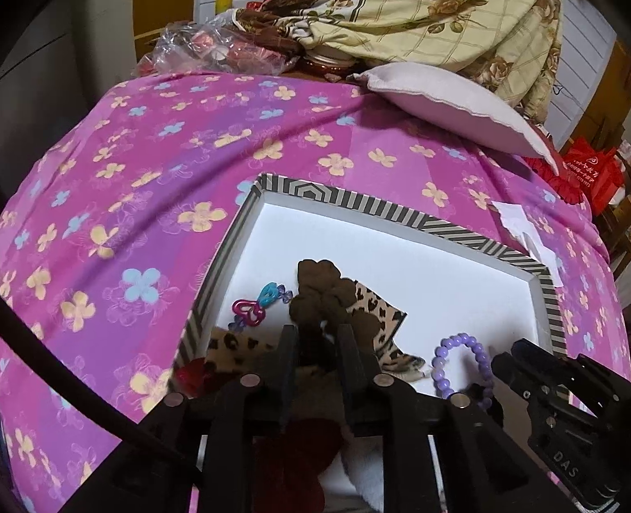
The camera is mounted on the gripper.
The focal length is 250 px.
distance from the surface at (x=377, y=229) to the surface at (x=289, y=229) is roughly 8.1 cm
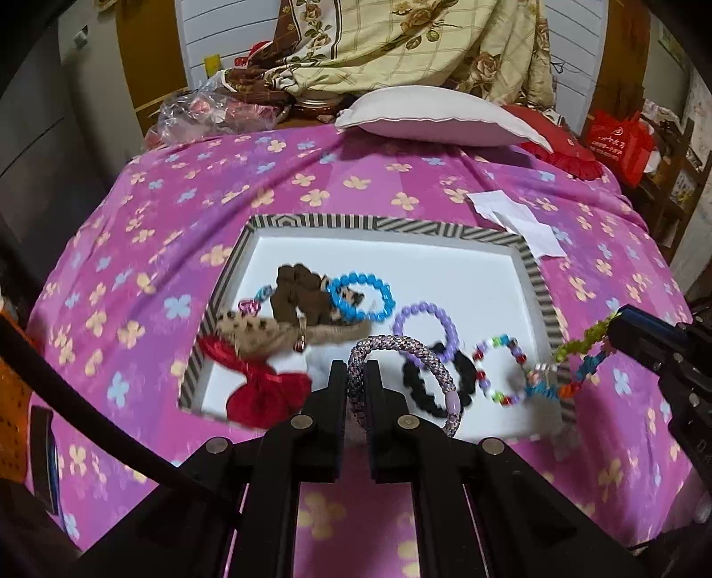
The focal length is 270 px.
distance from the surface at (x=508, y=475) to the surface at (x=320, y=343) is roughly 18.6 cm
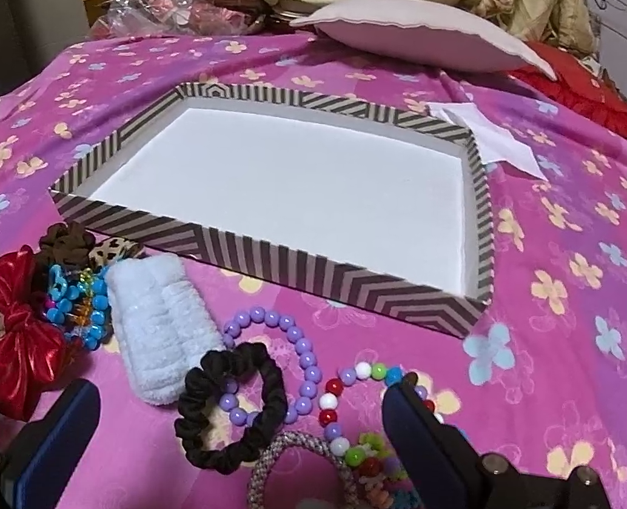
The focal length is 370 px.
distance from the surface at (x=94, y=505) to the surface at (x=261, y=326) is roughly 14.1 cm
